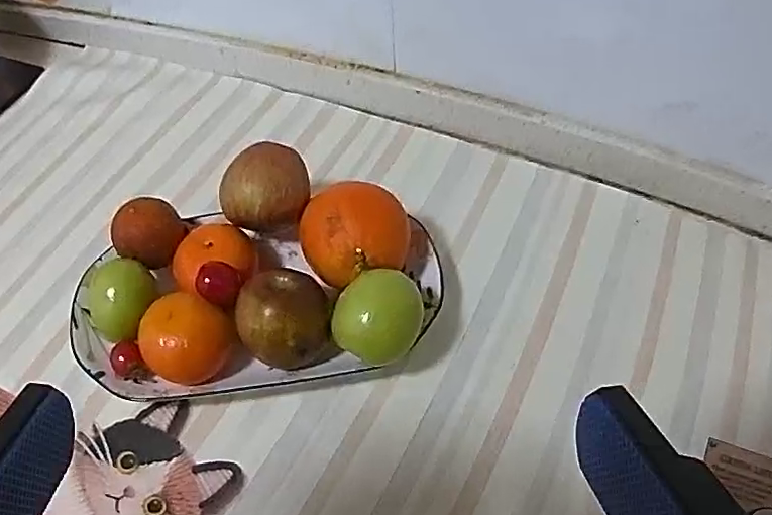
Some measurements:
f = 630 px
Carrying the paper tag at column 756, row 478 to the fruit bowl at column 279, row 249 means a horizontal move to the left in the frame.
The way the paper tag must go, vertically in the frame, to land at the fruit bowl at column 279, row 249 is up.
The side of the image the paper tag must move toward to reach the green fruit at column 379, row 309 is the left.
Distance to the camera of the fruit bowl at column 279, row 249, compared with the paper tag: farther.
